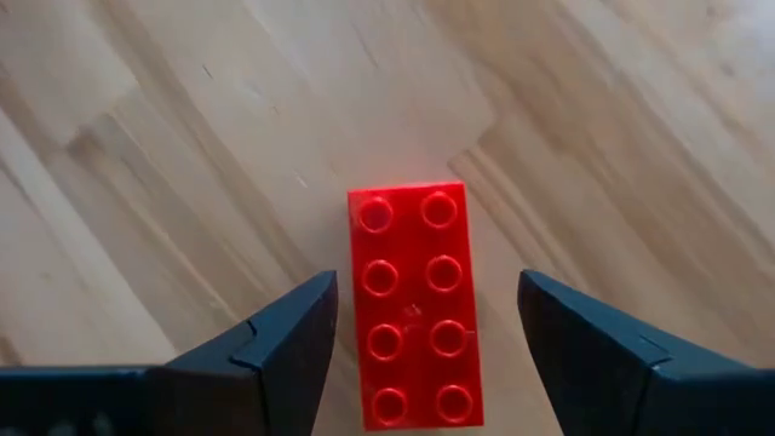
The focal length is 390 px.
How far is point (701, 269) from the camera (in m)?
0.117
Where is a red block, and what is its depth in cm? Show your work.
Location: (413, 282)
Edges: (356, 311), (473, 303)
Span in pixels = sqrt((473 - 356)**2 + (311 - 303)**2) = 117 px
True span ~ 2.9 cm
Depth = focal length * true span / span in pixels = 390 * 2.9 / 117 = 9.7 cm
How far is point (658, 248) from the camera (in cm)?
11.8
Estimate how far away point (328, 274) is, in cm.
10.1
